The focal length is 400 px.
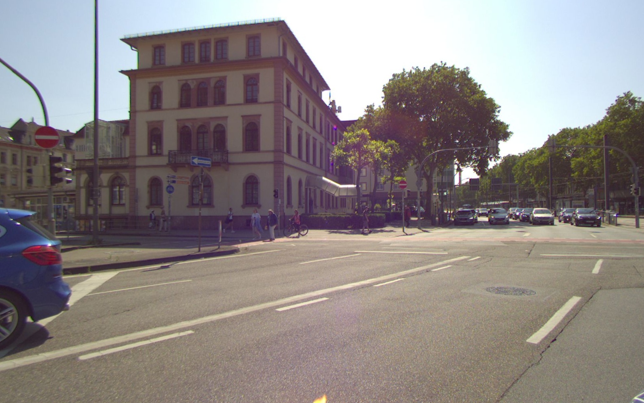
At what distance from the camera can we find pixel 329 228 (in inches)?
1205

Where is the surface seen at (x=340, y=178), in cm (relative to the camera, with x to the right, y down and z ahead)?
(254, -312, 5540)

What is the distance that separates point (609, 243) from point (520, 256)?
688 centimetres

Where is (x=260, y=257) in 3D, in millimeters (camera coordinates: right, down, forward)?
(-1948, 1725, 12731)

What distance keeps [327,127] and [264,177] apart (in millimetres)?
18934

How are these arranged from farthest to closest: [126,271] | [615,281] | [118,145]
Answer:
[118,145]
[126,271]
[615,281]

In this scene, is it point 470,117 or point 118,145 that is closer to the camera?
point 470,117

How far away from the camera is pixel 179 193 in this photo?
33112 millimetres

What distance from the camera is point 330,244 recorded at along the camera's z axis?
17.6 metres

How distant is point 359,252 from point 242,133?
20.9 meters

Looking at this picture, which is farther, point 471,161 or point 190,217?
point 471,161

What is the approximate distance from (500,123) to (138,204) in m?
41.0

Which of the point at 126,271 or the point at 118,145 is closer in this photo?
the point at 126,271

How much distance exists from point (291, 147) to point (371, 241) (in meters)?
16.6

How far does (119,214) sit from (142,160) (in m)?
5.23

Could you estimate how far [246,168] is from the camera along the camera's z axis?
105ft

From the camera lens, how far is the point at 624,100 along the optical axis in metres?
66.1

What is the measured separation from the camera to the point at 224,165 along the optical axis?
104 feet

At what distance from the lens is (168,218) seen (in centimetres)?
3341

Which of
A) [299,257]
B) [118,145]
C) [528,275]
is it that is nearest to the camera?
[528,275]

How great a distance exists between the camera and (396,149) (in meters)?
40.7

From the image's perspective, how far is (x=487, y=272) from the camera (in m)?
8.94

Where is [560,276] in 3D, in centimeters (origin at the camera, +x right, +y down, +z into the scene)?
(499, 151, 833)
